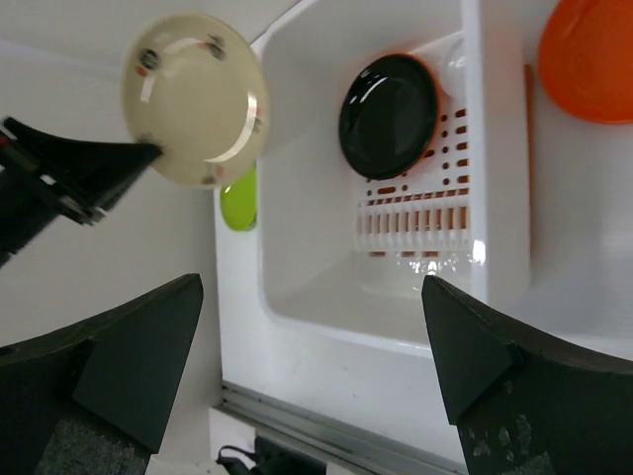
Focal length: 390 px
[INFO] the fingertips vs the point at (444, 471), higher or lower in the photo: higher
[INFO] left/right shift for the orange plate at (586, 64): right by 24.8 cm
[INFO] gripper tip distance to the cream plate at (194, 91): 28.4 cm
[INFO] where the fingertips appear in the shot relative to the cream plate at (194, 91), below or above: below
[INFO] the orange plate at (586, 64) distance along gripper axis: 27.3 cm
